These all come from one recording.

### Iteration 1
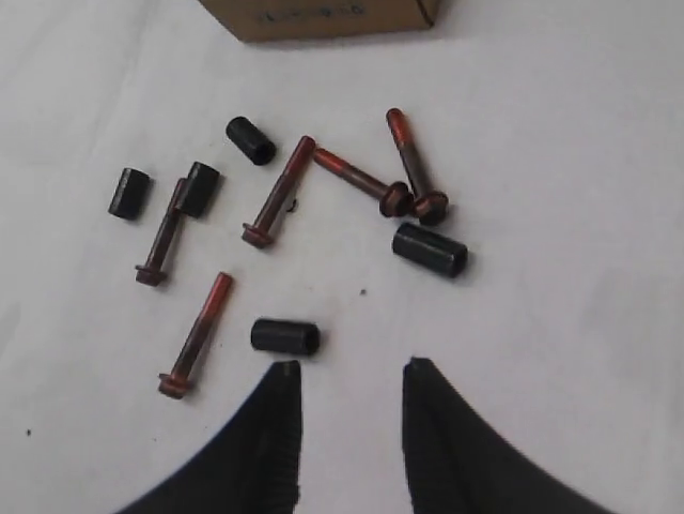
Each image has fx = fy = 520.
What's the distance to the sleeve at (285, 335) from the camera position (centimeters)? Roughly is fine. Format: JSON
{"value_cm": 29}
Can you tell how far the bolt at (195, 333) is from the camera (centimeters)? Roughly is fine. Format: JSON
{"value_cm": 32}

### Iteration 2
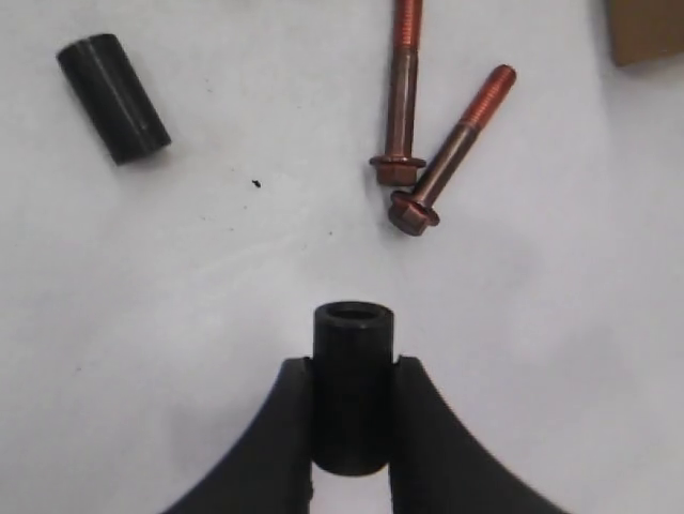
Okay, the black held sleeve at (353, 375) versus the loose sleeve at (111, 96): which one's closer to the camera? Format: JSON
{"value": "black held sleeve"}
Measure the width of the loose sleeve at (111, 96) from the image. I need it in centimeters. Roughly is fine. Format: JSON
{"value_cm": 2}

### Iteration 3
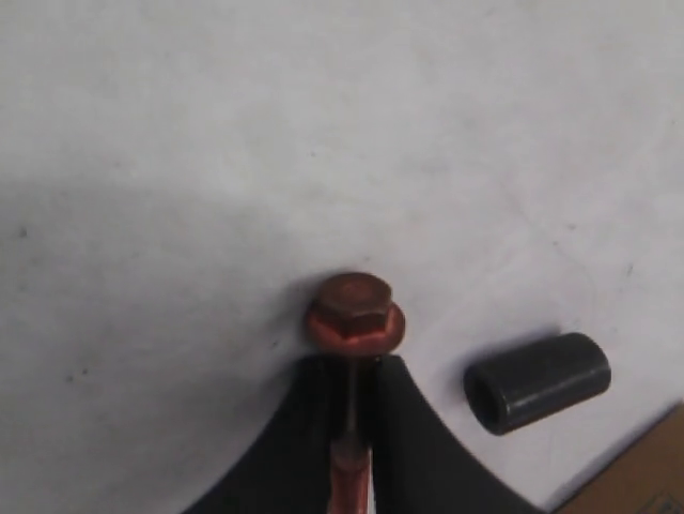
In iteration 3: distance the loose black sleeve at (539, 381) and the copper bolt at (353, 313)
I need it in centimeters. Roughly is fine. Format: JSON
{"value_cm": 7}
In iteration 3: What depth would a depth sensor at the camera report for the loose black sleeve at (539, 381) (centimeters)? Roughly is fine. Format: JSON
{"value_cm": 14}
